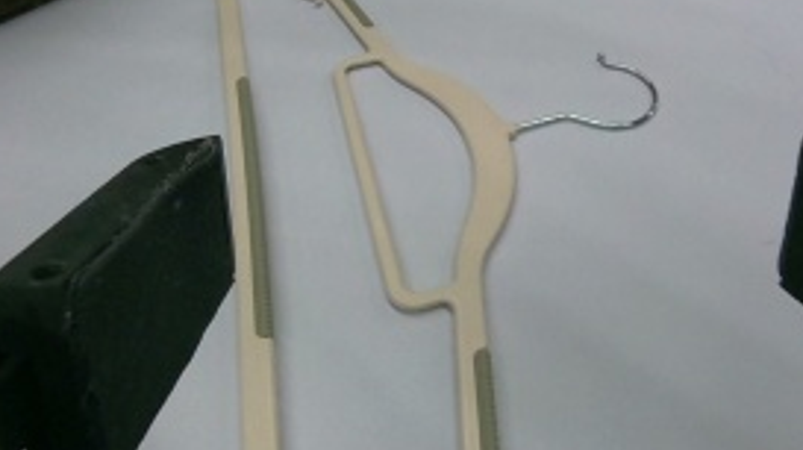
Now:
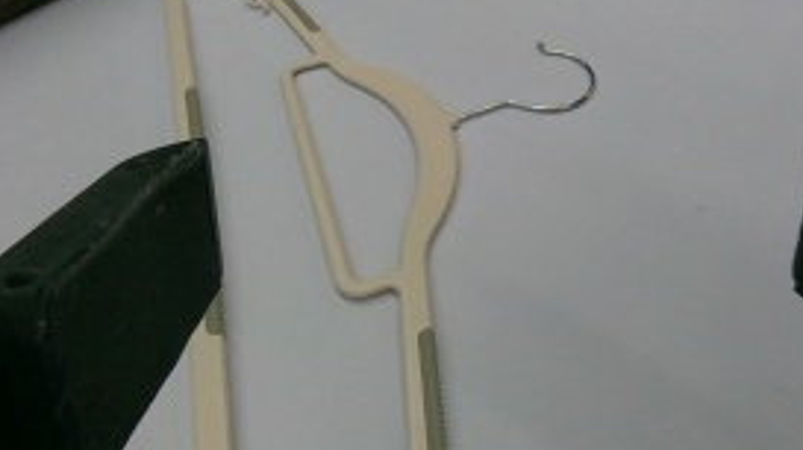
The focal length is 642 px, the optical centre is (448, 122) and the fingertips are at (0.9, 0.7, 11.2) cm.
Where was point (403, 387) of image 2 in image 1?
[456, 409]
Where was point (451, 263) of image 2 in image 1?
[506, 280]
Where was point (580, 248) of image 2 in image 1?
[641, 275]
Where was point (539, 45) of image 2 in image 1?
[600, 57]
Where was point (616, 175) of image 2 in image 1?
[678, 199]
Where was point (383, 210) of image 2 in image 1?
[438, 220]
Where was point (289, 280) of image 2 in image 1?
[341, 287]
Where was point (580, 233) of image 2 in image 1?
[641, 259]
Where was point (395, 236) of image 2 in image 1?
[450, 249]
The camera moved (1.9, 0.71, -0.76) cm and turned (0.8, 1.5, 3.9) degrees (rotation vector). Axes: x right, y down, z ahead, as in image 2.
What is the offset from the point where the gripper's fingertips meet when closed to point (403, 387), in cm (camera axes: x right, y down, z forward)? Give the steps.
Same point in image 1: (456, 409)
Lens distortion: small
With the camera's turn undone = (456, 409) rotated by (-0.8, -1.5, -3.9) degrees = (459, 419)
Parallax in x = 459 − 403 = 56 px
Pixels from centre = 459 − 448 = 11 px
Depth = (focal length × move right − pixels from centre × move ahead) / parallax = (642 × 1.9 − 11 × (-0.76)) / 56 = (1219.8 − (-8.36)) / 56 = 1228.16 / 56 = 21.9 cm
Right of the camera = (x − centre x) × depth / focal length = (403 − 448) × 21.9 / 642 = -1.5 cm
Down from the camera = (y − centre y) × depth / focal length = (387 − 122) × 21.9 / 642 = 9.0 cm
Offset = (right, down, depth) − fingertips = (-1.5, 9.0, 21.9) − (0.9, 0.7, 11.2) = (-2.4, 8.3, 10.7) cm
Between the fingers? no
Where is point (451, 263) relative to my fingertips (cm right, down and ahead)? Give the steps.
Same point in image 1: (506, 280)
Lens distortion: small
With the camera's turn undone = (506, 280) rotated by (-0.8, -1.5, -3.9) degrees = (500, 285)
Parallax in x = 500 − 451 = 49 px
Pixels from centre = 500 − 448 = 52 px
Depth = (focal length × move right − pixels from centre × move ahead) / parallax = (642 × 1.9 − 52 × (-0.76)) / 49 = (1219.8 − (-39.52)) / 49 = 1259.32 / 49 = 25.7 cm
Right of the camera = (x − centre x) × depth / focal length = (451 − 448) × 25.7 / 642 = 0.1 cm
Down from the camera = (y − centre y) × depth / focal length = (263 − 122) × 25.7 / 642 = 5.6 cm
Offset = (right, down, depth) − fingertips = (0.1, 5.6, 25.7) − (0.9, 0.7, 11.2) = (-0.8, 4.9, 14.5) cm
Between the fingers? no
